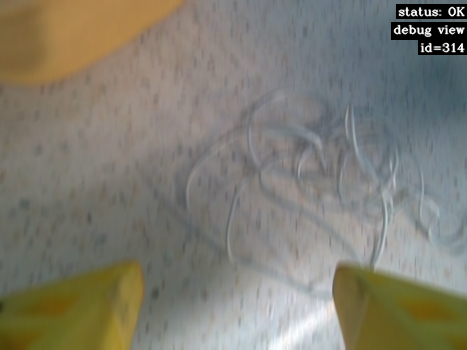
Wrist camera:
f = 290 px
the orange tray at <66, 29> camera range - 4.2 inches
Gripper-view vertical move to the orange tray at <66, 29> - Up
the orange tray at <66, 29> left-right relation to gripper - Left
